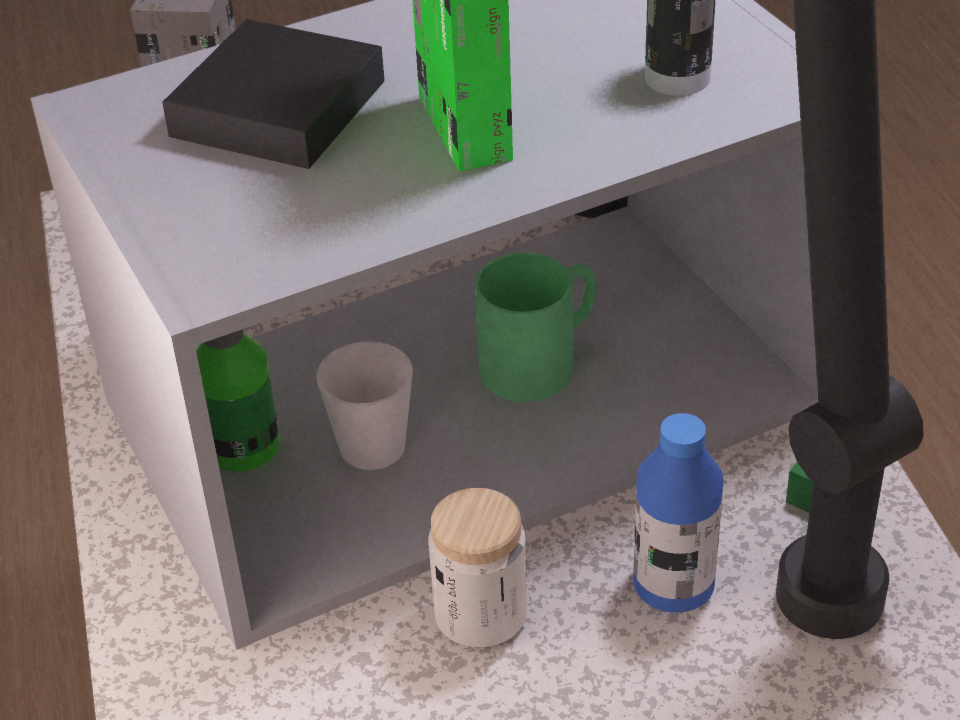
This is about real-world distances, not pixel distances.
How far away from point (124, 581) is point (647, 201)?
0.579 metres

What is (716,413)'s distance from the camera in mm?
1343

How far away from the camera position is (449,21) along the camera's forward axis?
1.047 meters

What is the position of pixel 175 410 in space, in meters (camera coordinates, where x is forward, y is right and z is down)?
(1.082, -0.196, 0.032)

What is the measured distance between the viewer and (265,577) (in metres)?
1.231

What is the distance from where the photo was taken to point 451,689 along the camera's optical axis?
116.6 centimetres

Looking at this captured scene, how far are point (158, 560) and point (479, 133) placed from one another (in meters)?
0.417

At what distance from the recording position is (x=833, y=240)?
1006 mm

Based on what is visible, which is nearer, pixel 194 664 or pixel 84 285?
pixel 194 664

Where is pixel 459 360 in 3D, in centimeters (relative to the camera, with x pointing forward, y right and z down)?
(140.2, -1.7, 0.0)

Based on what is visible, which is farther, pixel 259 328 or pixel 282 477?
pixel 259 328

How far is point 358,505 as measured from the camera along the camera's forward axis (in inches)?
50.47

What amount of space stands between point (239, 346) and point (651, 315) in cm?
37.3

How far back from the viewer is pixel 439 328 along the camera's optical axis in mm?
1433

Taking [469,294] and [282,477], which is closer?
[282,477]

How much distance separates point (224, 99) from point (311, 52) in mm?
79

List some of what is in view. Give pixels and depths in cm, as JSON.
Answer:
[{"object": "bottle", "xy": [239, 401], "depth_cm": 126.6}]

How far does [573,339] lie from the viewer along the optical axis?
4.647 feet
